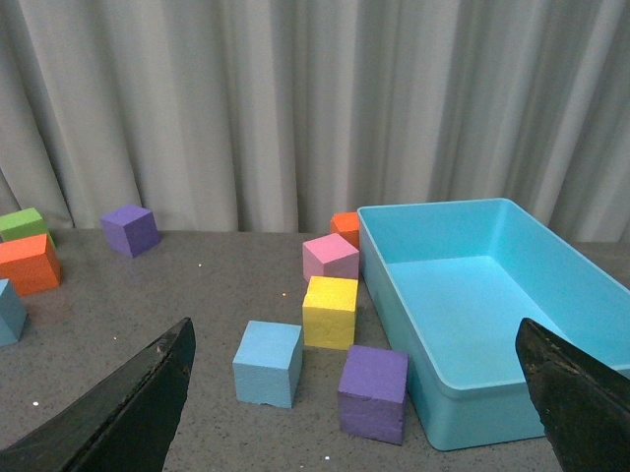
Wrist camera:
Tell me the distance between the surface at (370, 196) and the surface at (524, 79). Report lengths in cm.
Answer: 30.5
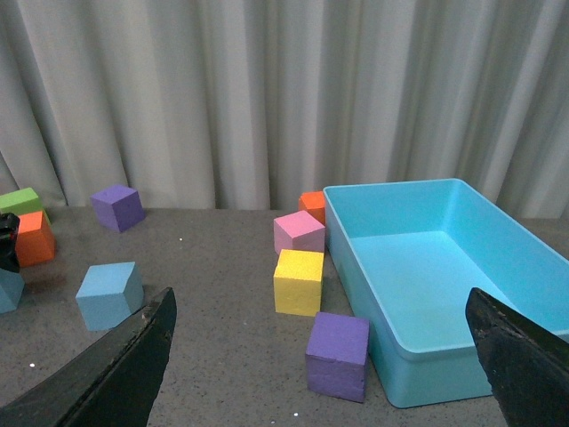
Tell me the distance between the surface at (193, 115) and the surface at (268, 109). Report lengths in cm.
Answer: 13.6
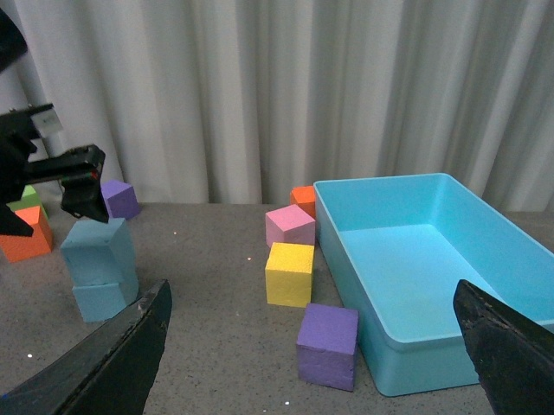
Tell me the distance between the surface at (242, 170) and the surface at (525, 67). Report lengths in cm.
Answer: 51.7
